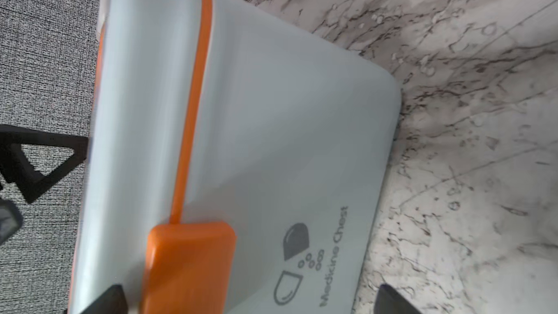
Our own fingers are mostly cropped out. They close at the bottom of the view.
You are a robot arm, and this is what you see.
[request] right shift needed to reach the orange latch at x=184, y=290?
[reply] No
